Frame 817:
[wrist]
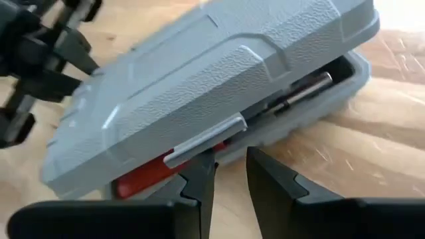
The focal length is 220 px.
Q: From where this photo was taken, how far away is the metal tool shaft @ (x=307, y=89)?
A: 129 millimetres.
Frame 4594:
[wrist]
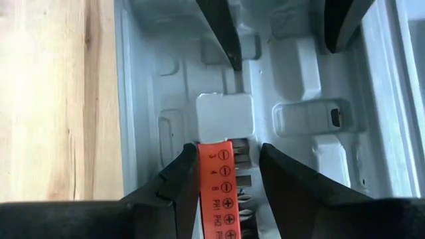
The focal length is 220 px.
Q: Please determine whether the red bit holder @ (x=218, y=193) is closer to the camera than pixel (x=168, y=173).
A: No.
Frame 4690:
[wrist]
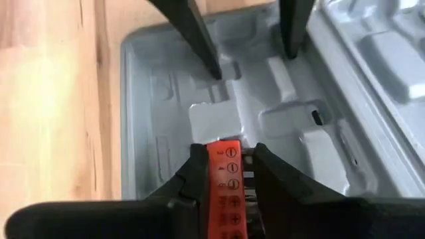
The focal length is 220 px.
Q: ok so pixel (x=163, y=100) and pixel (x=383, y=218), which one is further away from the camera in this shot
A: Pixel (x=163, y=100).
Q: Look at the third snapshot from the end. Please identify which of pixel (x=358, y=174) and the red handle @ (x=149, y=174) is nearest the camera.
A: Pixel (x=358, y=174).
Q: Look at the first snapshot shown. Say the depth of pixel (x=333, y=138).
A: 143 millimetres.
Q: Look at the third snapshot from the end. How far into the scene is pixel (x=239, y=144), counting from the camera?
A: 140 millimetres.
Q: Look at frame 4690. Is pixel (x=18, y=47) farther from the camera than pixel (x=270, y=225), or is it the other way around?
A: Pixel (x=18, y=47).
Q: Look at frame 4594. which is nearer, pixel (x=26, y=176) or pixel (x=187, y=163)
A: Pixel (x=187, y=163).
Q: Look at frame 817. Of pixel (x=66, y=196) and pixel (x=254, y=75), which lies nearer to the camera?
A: Pixel (x=254, y=75).
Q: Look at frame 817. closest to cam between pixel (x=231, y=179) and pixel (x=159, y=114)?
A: Pixel (x=159, y=114).
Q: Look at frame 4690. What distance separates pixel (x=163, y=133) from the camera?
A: 151 millimetres.
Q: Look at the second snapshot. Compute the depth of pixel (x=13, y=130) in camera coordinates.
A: 113 millimetres.
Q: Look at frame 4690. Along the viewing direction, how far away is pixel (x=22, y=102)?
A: 155 millimetres.
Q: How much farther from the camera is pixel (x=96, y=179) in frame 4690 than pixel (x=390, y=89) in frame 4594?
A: 48 millimetres.
